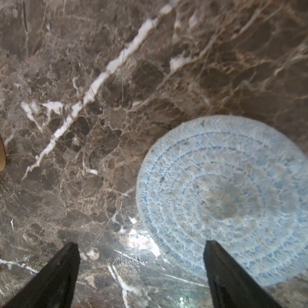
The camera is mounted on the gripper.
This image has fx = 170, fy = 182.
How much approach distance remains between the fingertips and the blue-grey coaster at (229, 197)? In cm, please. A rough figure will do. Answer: 2 cm
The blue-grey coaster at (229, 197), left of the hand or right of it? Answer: right
